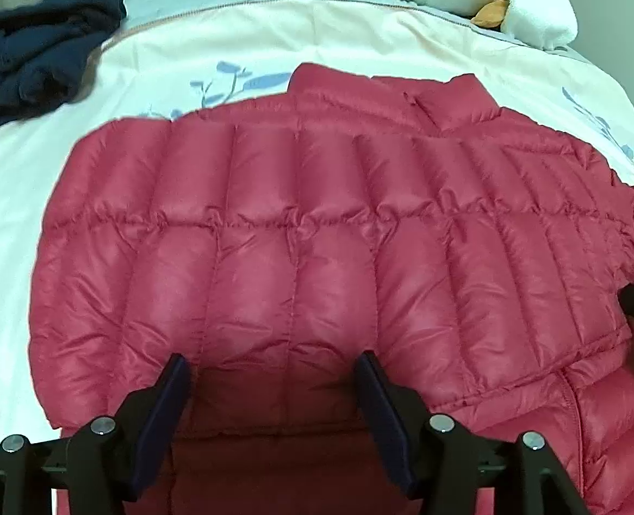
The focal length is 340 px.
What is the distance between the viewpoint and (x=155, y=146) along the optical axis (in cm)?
15.1

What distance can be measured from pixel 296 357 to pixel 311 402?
0.017 meters

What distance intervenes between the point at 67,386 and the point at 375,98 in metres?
0.267

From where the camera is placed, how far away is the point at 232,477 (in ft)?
0.297

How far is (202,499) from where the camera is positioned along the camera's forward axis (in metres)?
0.084

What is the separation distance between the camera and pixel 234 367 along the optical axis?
0.108 meters

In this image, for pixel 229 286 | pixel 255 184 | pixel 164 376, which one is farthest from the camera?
pixel 255 184

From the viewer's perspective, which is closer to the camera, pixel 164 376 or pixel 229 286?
pixel 164 376

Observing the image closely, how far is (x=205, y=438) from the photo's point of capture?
9.8 centimetres

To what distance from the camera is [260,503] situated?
86 mm

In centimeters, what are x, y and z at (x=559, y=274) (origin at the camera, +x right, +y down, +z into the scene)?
(12.1, 0.7, 13.4)

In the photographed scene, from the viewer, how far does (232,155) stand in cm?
15.8

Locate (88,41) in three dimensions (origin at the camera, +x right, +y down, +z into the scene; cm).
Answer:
(-28.7, -29.5, 29.6)

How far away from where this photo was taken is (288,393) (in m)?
0.107

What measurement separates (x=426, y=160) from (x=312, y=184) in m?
0.068

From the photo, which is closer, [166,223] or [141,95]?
[166,223]

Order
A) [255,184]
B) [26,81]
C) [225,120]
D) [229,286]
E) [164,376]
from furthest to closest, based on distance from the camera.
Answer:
[26,81]
[225,120]
[255,184]
[229,286]
[164,376]

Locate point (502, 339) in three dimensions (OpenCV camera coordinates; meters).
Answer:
(0.074, 0.031, 0.115)

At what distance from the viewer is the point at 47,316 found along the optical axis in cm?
10.3

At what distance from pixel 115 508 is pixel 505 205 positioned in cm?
19.3

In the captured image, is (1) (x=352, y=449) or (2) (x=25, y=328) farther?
(2) (x=25, y=328)

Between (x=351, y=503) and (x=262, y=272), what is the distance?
9.0 cm

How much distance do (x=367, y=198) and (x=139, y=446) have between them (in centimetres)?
13.0
